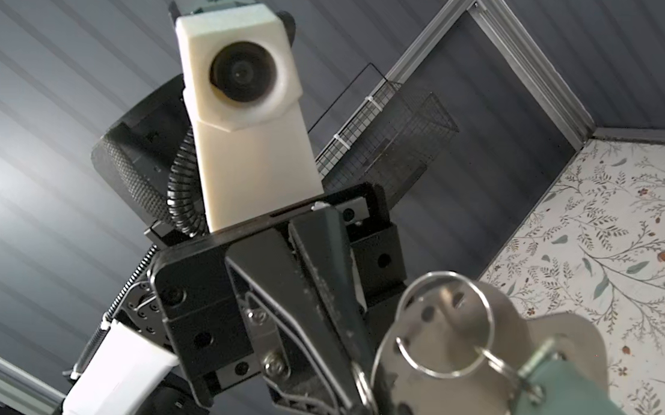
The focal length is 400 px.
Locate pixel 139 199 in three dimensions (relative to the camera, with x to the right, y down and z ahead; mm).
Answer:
(-106, -5, 242)

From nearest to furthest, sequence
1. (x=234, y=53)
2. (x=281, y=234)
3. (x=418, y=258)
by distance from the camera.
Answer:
(x=234, y=53) → (x=281, y=234) → (x=418, y=258)

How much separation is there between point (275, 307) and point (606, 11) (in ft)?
2.211

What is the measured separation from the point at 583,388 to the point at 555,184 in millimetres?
781

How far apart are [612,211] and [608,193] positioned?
4.6 centimetres

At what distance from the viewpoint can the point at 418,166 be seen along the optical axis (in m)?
0.628

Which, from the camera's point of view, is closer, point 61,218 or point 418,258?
point 61,218

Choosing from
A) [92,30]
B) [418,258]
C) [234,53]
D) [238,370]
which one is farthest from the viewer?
[418,258]

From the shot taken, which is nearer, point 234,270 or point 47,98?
point 234,270

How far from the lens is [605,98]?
2.309ft

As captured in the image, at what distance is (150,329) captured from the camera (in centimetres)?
30.3

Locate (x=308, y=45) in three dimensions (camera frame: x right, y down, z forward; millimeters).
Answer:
(-38, -268, 716)

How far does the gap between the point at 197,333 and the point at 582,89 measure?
83.1 centimetres

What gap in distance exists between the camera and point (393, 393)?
93 millimetres

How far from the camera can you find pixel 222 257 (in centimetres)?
15.6

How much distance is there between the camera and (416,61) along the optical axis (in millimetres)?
734

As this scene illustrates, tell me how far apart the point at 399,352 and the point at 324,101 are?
67.7 centimetres

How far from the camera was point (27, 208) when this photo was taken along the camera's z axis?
71.6cm

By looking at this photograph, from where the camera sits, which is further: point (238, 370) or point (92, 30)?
point (92, 30)

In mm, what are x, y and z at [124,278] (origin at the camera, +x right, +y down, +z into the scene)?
(-351, 114, 753)

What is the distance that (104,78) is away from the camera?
27.20 inches

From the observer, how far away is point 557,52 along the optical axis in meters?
0.708

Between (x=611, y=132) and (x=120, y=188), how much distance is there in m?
0.842
